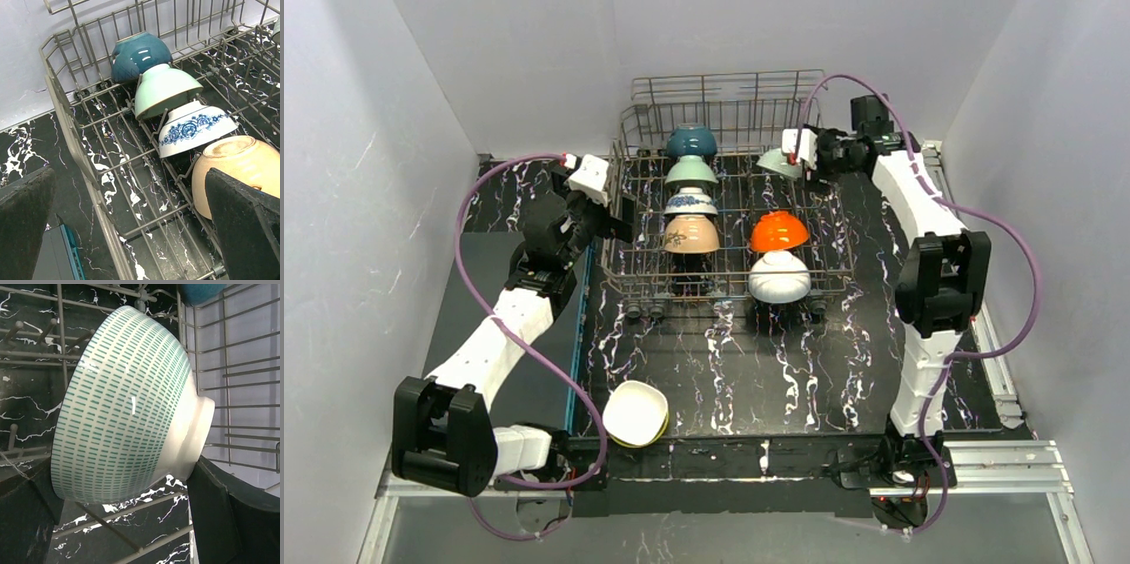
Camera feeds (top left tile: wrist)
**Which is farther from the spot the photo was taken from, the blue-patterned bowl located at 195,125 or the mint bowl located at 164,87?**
The mint bowl.

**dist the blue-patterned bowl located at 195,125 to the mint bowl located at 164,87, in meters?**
0.085 m.

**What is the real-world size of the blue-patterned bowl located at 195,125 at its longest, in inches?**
3.7 in.

